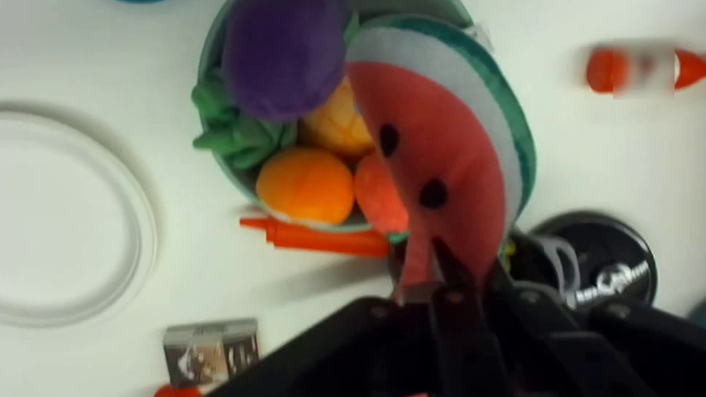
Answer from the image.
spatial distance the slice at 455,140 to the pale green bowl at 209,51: 19.0 cm
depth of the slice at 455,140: 14.8 cm
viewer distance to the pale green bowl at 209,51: 29.3 cm
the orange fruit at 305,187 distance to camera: 30.0 cm
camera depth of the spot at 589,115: 42.3 cm
